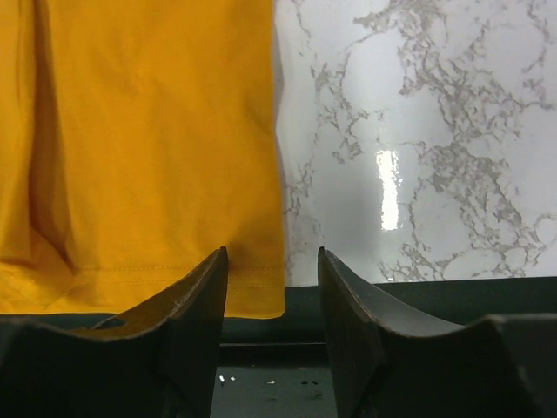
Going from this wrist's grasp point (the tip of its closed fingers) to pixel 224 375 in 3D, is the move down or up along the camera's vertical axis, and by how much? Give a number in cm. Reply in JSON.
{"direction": "down", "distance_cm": 6.3}

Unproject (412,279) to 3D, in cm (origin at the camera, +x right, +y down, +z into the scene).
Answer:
(6.0, 3.1, 15.0)

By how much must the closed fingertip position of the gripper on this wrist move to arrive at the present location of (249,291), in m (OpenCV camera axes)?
(-0.011, 0.018, 0.012)

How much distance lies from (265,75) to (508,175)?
10.9 centimetres

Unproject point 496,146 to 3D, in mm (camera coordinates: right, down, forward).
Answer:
(89, -26, 137)

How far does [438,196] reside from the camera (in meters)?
0.143

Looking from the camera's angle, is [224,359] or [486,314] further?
[224,359]

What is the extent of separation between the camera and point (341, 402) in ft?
0.323

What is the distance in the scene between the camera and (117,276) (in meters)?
0.164

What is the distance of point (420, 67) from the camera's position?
0.449 ft

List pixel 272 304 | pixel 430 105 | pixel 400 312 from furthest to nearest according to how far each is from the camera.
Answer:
pixel 272 304 > pixel 430 105 > pixel 400 312

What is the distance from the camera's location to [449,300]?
0.493 ft

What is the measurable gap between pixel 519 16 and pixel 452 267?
0.335 ft

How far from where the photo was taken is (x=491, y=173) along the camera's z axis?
139mm

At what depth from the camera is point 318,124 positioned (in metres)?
0.147

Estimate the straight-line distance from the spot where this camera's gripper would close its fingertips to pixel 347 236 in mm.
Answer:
35

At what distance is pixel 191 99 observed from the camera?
0.147m

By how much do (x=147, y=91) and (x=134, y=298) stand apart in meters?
0.097

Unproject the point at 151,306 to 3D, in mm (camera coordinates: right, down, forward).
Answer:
(-32, 25, 86)

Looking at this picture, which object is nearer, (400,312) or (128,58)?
(400,312)

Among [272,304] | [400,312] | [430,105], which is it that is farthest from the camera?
[272,304]

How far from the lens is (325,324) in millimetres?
127

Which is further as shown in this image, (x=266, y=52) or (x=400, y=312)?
(x=266, y=52)

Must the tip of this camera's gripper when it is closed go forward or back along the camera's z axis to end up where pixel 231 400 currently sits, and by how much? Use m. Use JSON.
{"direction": "forward", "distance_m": 0.024}

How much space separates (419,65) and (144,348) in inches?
5.51

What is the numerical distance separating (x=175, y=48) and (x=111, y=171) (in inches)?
2.44

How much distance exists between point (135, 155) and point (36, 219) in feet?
0.202
